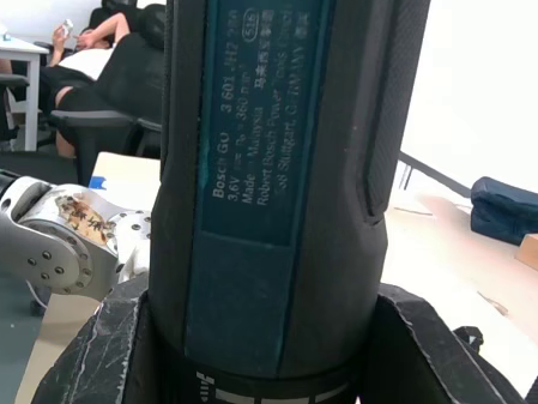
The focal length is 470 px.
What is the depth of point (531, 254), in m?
0.560
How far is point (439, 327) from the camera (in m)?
0.071
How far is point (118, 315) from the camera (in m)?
0.074
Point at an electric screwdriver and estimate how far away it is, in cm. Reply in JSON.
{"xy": [289, 89], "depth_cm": 5.8}
